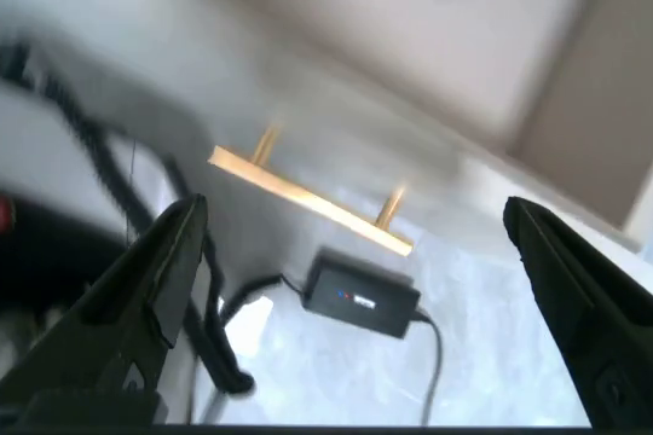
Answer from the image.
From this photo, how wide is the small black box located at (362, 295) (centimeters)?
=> 12 centimeters.
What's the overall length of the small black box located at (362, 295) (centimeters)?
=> 24 centimeters.
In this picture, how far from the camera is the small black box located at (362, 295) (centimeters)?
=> 79 centimeters.
